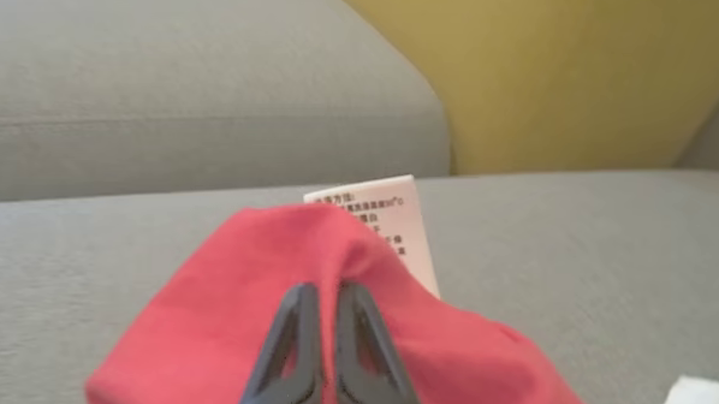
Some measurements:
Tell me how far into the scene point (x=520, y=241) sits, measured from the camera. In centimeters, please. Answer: 34.3 centimetres
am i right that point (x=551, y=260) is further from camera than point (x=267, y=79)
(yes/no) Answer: No
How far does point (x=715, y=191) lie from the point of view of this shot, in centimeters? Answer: 52.9 centimetres
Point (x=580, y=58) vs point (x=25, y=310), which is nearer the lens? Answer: Point (x=25, y=310)
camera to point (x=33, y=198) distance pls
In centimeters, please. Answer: 39.5 centimetres
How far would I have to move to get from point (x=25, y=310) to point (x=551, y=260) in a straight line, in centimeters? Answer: 26.2 centimetres
